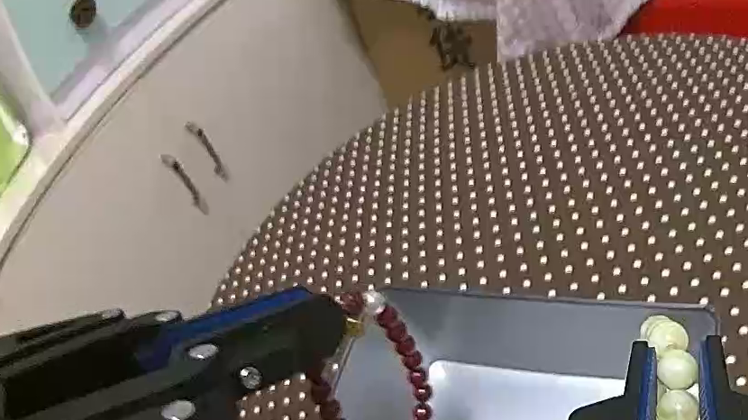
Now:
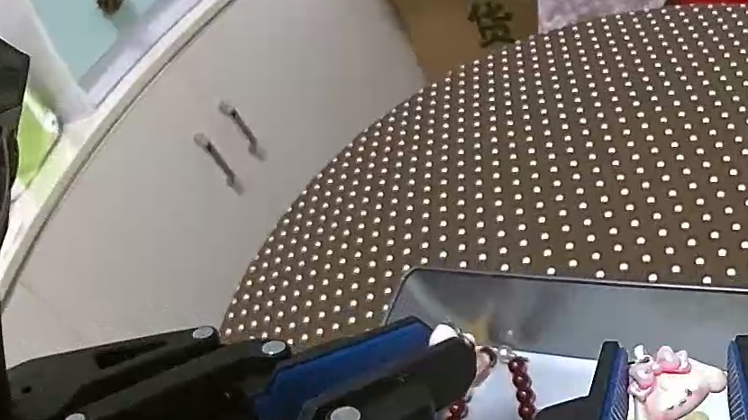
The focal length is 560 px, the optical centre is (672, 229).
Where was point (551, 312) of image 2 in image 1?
[499, 327]
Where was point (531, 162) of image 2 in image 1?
[488, 188]
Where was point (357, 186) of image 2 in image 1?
[323, 208]
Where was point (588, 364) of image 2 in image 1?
[542, 377]
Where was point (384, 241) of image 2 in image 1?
[349, 262]
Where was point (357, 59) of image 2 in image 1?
[320, 81]
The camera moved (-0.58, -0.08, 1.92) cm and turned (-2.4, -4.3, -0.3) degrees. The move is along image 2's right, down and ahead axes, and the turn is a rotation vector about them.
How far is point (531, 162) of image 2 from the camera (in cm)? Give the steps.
Same point in image 1: (488, 188)
Lens distortion: too large to triangulate
Depth ≈ 33.0 cm
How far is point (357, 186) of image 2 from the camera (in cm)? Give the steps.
Same point in image 1: (323, 208)
Lens distortion: too large to triangulate
Depth ≈ 34.2 cm
